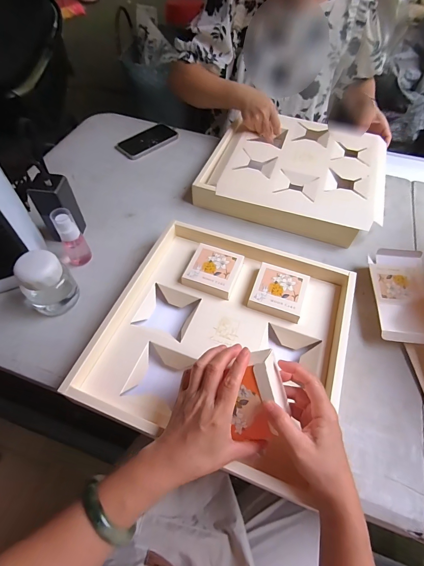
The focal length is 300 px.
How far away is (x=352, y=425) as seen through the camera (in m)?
0.43

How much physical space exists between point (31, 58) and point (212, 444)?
190.7 centimetres

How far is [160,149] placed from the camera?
794mm

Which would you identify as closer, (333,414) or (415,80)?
(333,414)

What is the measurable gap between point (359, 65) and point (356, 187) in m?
0.44

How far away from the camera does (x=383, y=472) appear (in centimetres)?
39.5

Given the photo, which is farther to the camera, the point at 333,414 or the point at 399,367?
the point at 399,367

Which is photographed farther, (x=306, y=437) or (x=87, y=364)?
(x=87, y=364)

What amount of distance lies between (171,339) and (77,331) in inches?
6.70

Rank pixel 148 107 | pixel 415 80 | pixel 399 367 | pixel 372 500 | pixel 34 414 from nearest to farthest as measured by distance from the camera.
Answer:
1. pixel 372 500
2. pixel 399 367
3. pixel 34 414
4. pixel 415 80
5. pixel 148 107

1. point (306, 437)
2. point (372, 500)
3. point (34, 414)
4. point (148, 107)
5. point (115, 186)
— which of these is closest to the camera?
point (306, 437)

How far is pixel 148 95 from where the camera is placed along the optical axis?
1.97 m

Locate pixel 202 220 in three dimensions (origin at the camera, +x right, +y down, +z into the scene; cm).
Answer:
(-2.2, -13.7, 65.8)

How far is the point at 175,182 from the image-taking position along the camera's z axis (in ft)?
2.38

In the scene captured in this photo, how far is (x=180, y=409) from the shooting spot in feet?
1.11

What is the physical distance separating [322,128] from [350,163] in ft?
0.57

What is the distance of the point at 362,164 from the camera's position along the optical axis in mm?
688

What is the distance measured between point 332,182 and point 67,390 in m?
0.64

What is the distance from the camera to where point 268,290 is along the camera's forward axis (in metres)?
0.49

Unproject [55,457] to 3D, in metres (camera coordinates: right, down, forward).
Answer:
(-0.634, 0.704, 1.211)

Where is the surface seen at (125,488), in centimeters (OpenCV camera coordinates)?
(-8.9, 21.0, 30.7)

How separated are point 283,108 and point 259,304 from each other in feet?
2.21

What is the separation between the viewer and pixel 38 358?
1.569 feet
